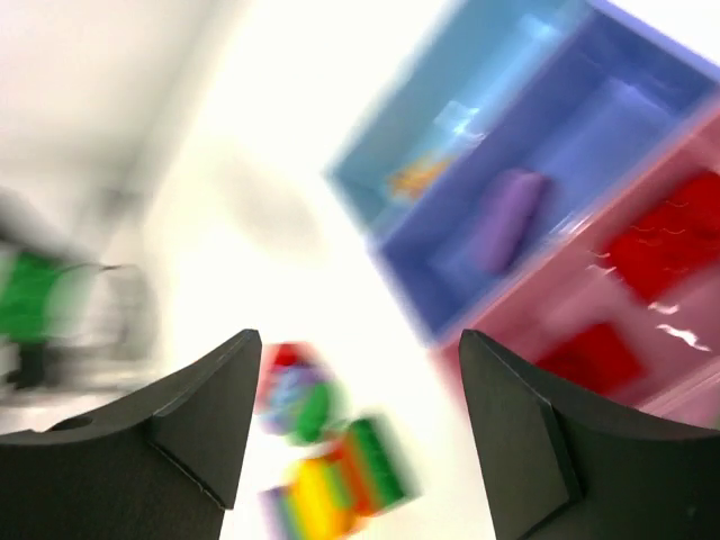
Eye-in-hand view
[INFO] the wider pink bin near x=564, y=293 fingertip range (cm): 14.2
